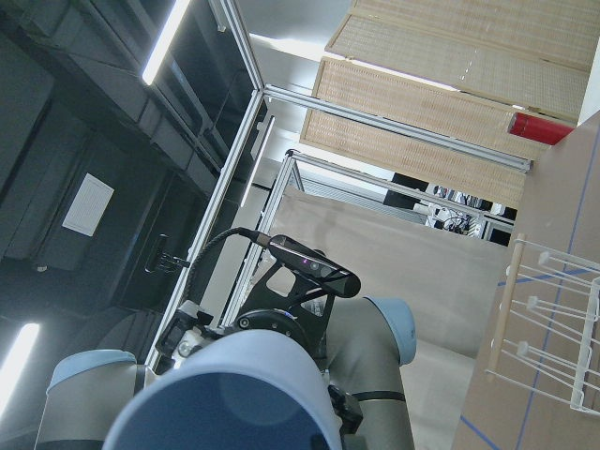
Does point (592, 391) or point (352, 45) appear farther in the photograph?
point (352, 45)

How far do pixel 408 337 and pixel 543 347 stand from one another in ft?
2.02

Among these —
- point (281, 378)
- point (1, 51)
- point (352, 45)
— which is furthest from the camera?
point (1, 51)

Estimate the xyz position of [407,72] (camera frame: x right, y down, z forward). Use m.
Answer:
(0.463, -0.652, 1.869)

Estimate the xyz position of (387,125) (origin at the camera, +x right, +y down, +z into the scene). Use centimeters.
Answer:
(28.4, -31.9, 140.4)

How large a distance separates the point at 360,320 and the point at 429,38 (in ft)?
6.32

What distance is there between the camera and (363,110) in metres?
1.89

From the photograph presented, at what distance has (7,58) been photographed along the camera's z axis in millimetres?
2633

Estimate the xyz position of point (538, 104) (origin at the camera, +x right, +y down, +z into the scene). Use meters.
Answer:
(0.986, -0.492, 1.785)

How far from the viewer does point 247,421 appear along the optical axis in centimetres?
21.6

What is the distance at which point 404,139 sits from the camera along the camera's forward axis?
1.88m

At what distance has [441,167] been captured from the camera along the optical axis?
1853 mm

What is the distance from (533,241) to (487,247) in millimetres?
755

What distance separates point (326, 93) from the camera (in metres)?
1.90

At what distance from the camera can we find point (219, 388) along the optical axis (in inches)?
8.27

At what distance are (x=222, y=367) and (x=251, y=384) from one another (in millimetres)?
84

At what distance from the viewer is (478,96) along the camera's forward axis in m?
1.81

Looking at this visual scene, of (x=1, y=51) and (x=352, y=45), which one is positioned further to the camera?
(x=1, y=51)

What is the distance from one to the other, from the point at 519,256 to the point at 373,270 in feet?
3.89

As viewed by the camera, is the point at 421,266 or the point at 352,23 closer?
the point at 421,266

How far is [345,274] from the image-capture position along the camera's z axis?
1.204 ft

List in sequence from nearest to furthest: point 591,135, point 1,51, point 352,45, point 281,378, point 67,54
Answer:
point 281,378 < point 591,135 < point 352,45 < point 1,51 < point 67,54

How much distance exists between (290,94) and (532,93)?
3.544 ft
